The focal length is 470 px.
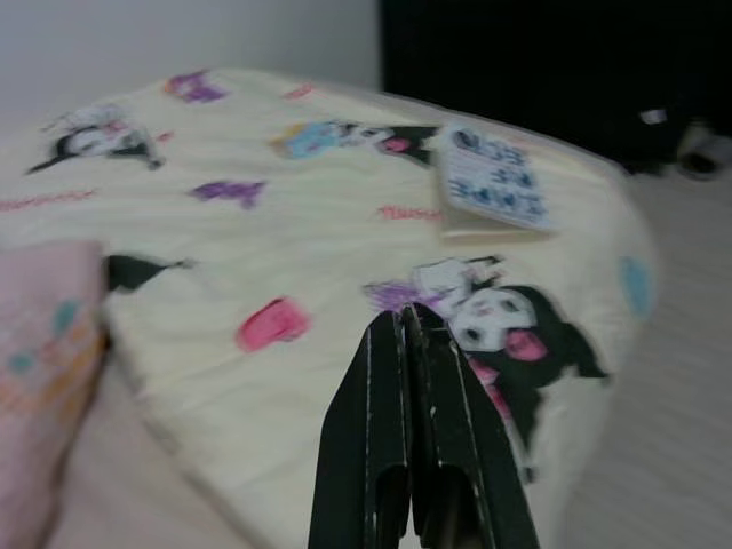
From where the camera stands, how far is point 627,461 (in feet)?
2.78

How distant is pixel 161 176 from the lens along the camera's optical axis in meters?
0.71

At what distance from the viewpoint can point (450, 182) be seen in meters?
0.62

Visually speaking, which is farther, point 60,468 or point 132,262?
point 132,262

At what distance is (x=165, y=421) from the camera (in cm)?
40.4

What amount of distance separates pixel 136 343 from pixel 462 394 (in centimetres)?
44.2

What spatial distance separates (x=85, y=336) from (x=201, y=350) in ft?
0.35

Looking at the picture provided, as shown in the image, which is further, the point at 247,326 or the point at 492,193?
the point at 492,193

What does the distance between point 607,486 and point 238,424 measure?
73.3 centimetres

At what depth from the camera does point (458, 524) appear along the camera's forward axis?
0.216 ft

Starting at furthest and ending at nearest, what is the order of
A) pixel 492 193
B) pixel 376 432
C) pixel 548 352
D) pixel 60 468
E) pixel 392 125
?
pixel 392 125
pixel 492 193
pixel 548 352
pixel 60 468
pixel 376 432

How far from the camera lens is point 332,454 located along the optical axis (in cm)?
7.2

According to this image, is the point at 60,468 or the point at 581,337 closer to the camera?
the point at 60,468

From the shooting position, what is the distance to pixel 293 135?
31.52 inches

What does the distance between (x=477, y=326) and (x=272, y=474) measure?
24.9cm

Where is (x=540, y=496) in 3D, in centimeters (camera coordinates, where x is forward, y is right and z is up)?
(40.6, 14.8, -19.7)

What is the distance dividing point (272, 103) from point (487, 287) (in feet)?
1.92

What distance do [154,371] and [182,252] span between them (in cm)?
18.0

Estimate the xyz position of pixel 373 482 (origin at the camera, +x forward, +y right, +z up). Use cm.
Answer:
(6.5, 0.0, -2.9)

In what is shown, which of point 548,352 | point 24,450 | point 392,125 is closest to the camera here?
point 24,450

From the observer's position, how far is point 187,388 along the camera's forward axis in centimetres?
41.8

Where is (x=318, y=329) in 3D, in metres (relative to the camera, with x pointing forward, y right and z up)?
(0.474, -0.054, -0.058)

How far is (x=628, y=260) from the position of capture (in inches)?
24.37
